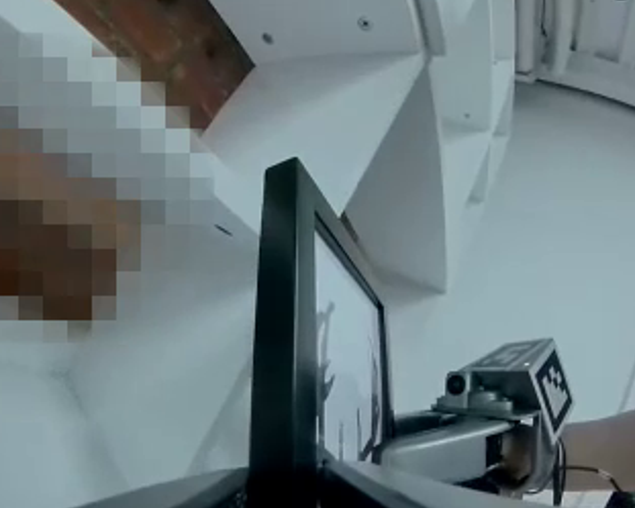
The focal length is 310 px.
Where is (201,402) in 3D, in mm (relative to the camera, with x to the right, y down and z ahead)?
(-97, 122, 225)

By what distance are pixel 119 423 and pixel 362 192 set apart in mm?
546

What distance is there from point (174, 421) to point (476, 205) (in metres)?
1.010

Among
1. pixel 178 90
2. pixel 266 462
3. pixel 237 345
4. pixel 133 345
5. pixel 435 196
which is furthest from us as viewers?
pixel 435 196

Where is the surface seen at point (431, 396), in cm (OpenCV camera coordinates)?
(32.7, 38.8, 77.5)

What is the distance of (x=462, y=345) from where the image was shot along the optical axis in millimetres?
825

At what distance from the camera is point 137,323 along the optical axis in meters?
0.297

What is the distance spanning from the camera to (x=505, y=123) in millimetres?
969

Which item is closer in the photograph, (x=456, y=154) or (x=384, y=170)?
(x=384, y=170)

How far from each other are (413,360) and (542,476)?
27.11 inches

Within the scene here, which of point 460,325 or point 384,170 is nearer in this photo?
point 384,170

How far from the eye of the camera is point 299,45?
32.9 centimetres

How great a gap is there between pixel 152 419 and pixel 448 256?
24.90 inches

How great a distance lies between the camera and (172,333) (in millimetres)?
270

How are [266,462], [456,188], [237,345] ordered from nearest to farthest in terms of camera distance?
[266,462] < [237,345] < [456,188]

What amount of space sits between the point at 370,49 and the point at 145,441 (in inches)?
17.74

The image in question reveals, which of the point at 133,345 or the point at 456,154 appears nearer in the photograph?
the point at 133,345

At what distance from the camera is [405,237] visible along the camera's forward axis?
679 millimetres

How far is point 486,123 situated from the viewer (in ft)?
2.213

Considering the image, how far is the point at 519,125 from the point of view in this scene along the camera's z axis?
1406 millimetres

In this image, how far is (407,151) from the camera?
43.8cm

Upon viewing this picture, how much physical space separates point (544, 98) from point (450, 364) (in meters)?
1.586

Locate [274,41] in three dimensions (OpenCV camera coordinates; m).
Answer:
(-0.046, -0.252, 0.337)
